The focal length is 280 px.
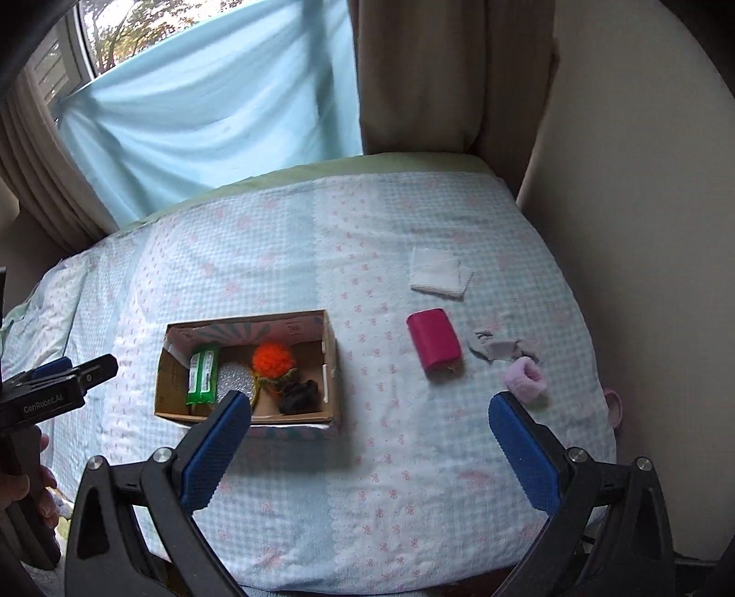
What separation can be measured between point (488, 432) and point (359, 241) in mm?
459

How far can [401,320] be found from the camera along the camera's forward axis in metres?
0.515

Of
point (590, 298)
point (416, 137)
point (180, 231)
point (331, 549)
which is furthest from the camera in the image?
point (416, 137)

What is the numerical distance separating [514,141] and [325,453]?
984mm

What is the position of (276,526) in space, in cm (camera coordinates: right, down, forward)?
(-15.1, 35.0, 34.8)

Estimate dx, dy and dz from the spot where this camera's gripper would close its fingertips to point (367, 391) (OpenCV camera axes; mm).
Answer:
(-3, 93, 330)

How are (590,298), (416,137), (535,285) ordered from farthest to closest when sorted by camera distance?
(416,137) > (590,298) > (535,285)

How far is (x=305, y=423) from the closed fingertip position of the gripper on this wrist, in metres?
0.264

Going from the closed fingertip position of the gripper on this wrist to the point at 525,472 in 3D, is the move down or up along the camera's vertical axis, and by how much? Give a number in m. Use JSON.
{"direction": "down", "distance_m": 0.019}

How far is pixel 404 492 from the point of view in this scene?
0.370 m

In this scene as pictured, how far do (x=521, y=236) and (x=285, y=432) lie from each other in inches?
25.45

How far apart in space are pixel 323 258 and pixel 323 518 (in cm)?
50.4

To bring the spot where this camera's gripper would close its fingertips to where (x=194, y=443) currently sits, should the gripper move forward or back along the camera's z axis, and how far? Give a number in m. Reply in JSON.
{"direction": "back", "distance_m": 0.056}

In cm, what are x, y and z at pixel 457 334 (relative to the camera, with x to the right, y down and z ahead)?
(16.1, 3.7, 49.1)

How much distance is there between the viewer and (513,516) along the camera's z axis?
1.055ft

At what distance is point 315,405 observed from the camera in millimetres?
432

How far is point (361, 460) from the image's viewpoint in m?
0.403

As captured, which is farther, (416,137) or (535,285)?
(416,137)

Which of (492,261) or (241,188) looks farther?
(241,188)

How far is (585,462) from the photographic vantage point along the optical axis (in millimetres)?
58

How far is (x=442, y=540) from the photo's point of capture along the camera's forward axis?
1.056 feet

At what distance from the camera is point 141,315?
0.570m

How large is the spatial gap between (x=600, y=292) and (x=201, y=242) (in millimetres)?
1081

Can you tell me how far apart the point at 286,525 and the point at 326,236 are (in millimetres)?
589

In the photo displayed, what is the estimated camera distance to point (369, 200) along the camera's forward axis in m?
0.666

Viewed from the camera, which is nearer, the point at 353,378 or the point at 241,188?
the point at 353,378

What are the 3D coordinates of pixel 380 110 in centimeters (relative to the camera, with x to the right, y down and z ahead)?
(3.4, -59.5, 67.1)
